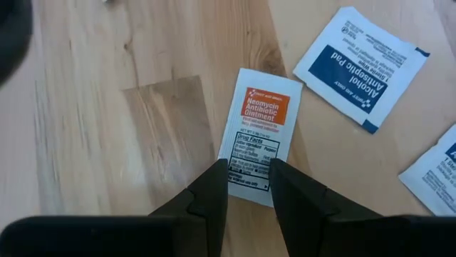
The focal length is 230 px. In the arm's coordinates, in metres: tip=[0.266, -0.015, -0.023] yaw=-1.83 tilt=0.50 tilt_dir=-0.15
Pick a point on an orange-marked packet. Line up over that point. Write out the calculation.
Orange-marked packet: at (266, 98)
Spot straight below the gripper: (250, 170)
Offset right in the picture ≈ 0.008 m
Offset up in the picture ≈ 0.033 m
Picture right, in the arm's axes = (cos(yaw), sin(yaw)) = (cos(-1.83), sin(-1.83)) = (-0.256, -0.967)
Picture up, in the arm's axes = (-sin(yaw), cos(yaw)) = (0.967, -0.256)
Move = offset right * picture right + offset up * picture up = 0.008 * (-0.256, -0.967) + 0.033 * (0.967, -0.256) = (0.030, -0.016) m
New position = tip + move = (0.266, -0.015) + (0.030, -0.016) = (0.296, -0.031) m
Length of the move = sqrt(0.030^2 + (-0.016)^2) = 0.034 m
Lined up already (within 0.02 m)? 0.034 >= 0.02, so no
